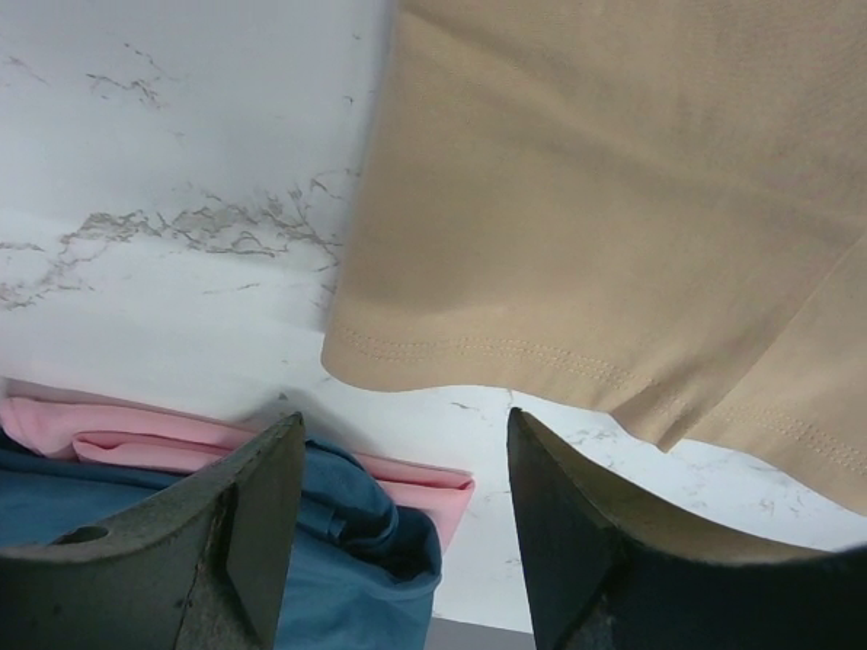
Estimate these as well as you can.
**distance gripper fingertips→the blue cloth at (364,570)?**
11.5 cm

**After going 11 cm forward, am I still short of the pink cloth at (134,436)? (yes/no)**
no

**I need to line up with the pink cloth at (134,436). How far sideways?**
11.8 cm to the left

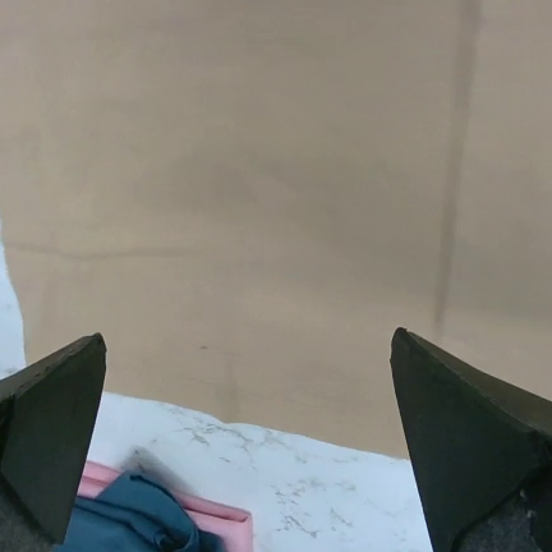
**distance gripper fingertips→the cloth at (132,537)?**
27.0 cm

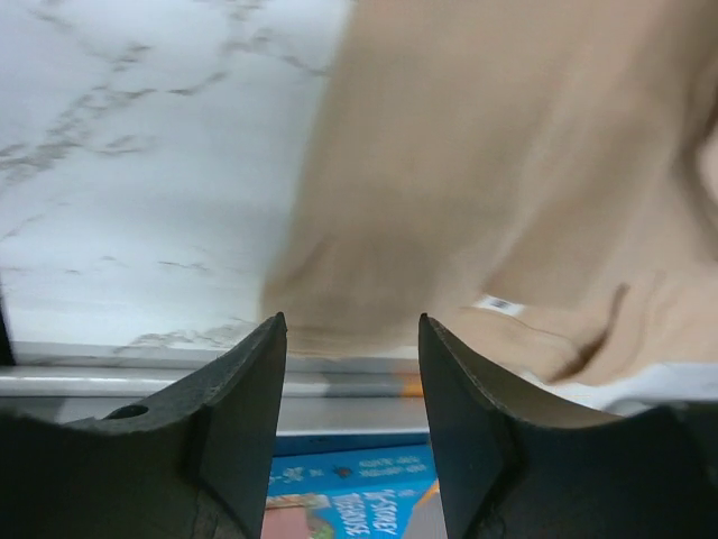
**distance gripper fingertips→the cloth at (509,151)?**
9.0 cm

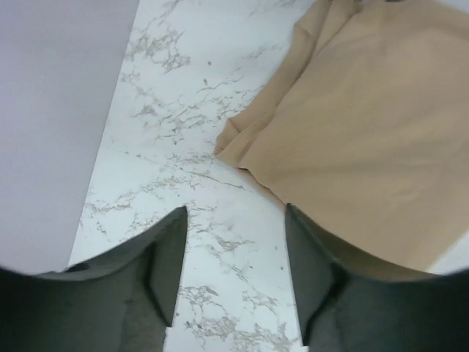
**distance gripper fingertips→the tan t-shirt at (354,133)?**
18.5 cm

